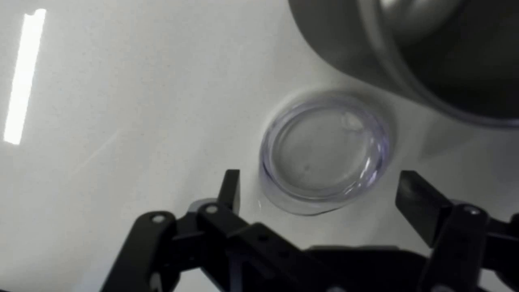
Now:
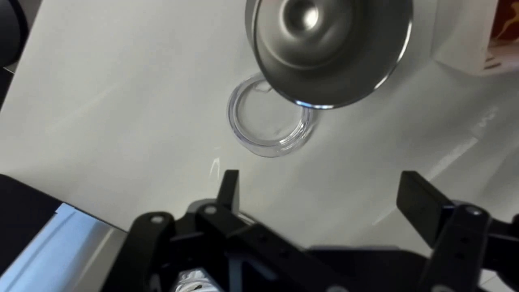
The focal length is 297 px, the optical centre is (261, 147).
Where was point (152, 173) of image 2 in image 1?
hidden
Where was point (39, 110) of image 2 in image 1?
[1, 192]
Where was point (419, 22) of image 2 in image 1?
out of view
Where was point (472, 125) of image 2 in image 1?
out of view
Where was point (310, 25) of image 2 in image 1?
out of view
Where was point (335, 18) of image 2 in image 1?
out of view
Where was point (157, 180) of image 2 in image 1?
hidden
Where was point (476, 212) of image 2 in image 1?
on the gripper
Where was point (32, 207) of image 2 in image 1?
out of view
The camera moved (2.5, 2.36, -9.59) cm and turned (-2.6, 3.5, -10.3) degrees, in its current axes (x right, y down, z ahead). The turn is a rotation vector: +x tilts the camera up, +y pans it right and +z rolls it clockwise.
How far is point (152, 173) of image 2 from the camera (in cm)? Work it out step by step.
Match in image 1: hidden, so can't triangulate
Depth by eye ≈ 31.9 cm
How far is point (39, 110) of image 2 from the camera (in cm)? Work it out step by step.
Match in image 1: (1, 192)
Lens distortion: small
With the camera's turn undone = (1, 192) rotated by (2.6, -3.5, 10.3) degrees = (-35, 129)
Disparity in x = -35 - 39 = -74 px
Pixels from centre = -35 - 261 = -296 px
Depth = (focal length · move right - pixels from centre · move ahead) / disparity = (297 · 2.5 - (-296) · (-9.59)) / (-74) = (742.5 - 2838.64) / (-74) = -2096.14 / (-74) = 28.3 cm
